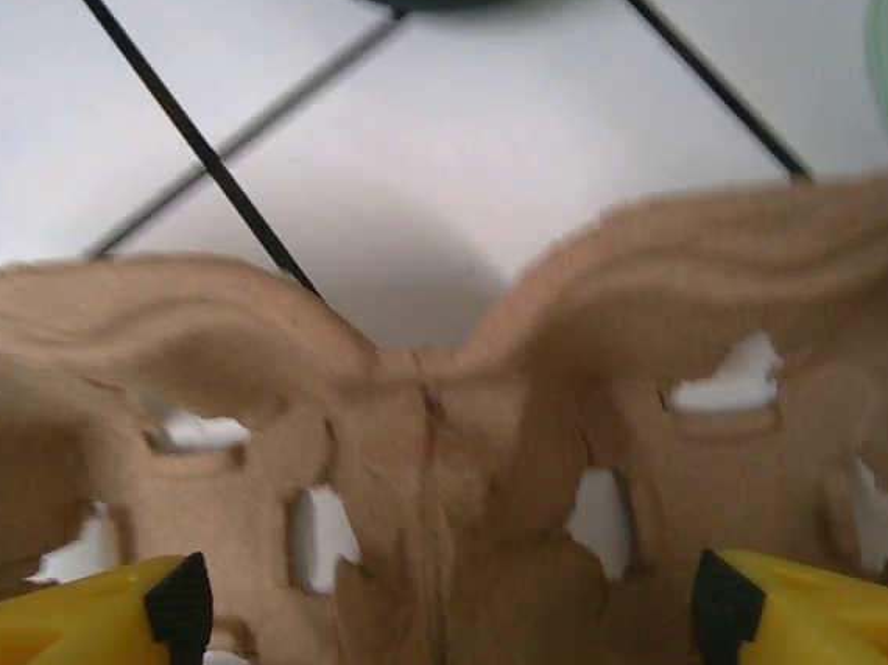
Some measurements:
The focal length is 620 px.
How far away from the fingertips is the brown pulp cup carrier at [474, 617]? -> Around 8mm.
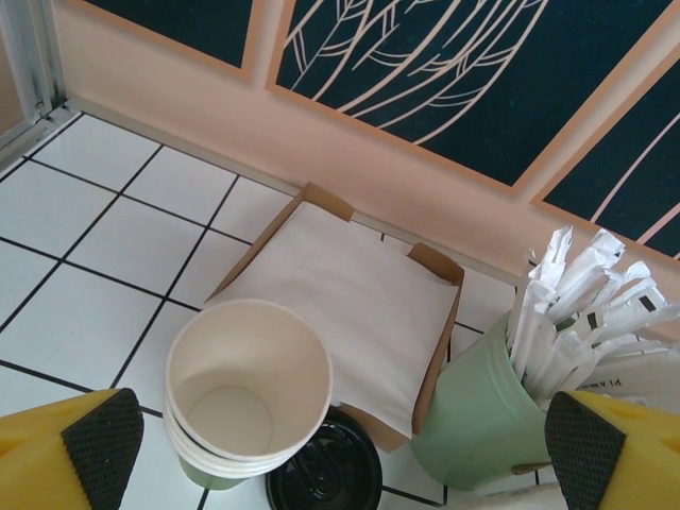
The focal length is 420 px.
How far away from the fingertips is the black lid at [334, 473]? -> Around 276mm.
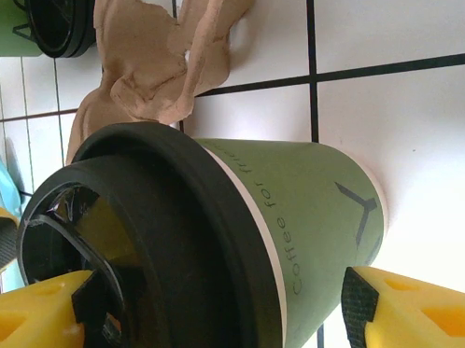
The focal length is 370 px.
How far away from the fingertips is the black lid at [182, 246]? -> Around 26mm.
